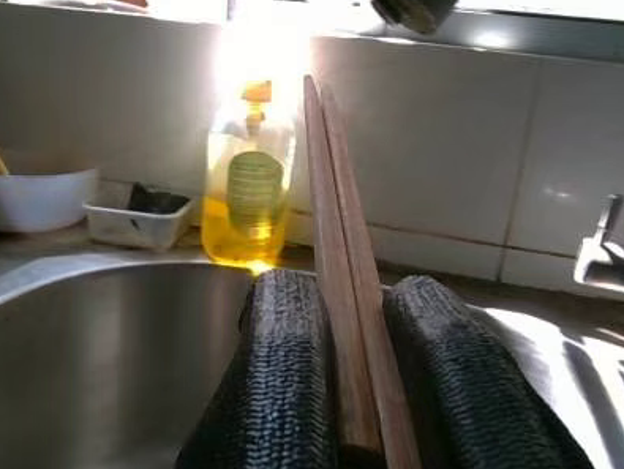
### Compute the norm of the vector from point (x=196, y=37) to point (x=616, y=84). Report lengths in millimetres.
343

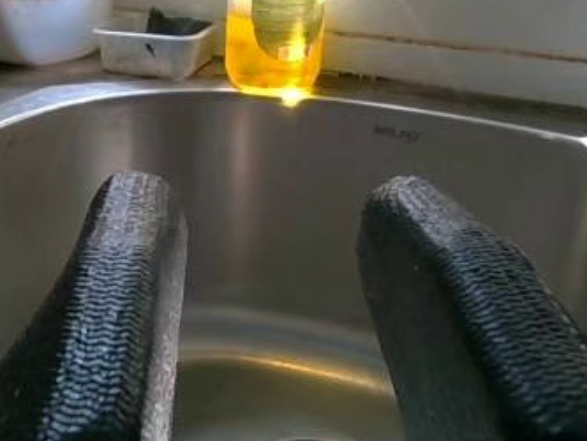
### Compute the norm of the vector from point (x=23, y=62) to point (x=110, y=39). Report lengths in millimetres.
69

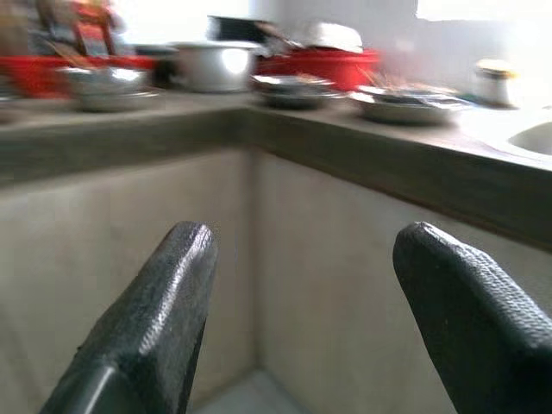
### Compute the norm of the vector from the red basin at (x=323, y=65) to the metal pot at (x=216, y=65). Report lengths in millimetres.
270

